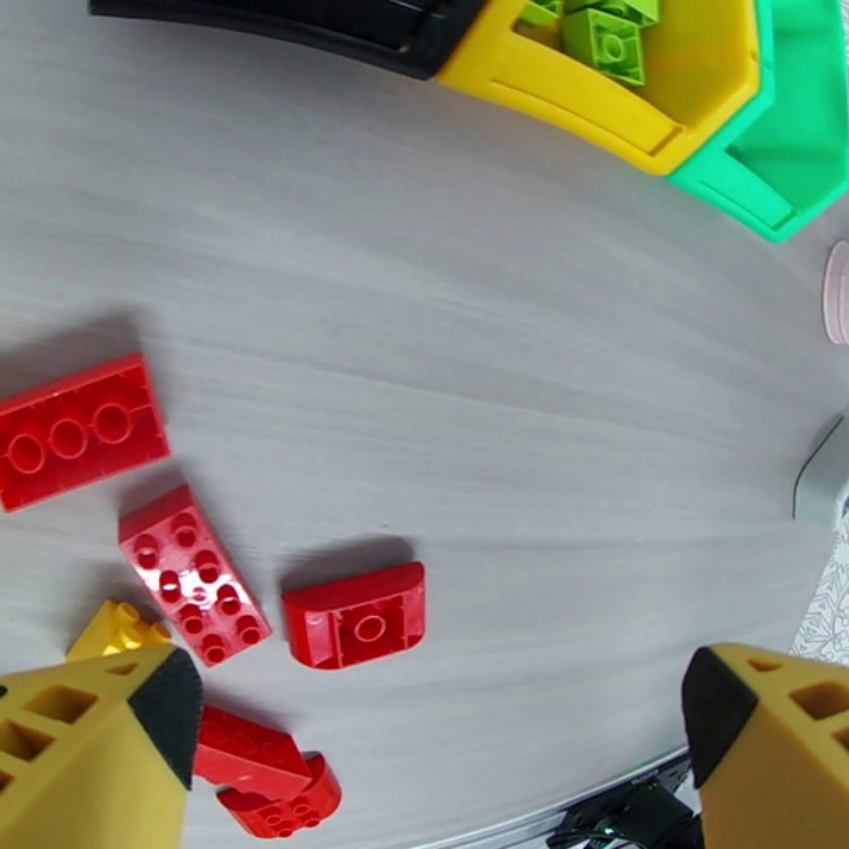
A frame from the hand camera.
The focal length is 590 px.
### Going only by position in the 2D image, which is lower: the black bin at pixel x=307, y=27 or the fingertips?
The fingertips.

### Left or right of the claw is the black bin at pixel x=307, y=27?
Left.

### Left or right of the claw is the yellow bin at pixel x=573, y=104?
Right.

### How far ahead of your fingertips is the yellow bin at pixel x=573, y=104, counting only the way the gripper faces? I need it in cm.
16.6 cm.

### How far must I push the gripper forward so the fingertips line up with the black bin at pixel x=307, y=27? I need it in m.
0.128 m.

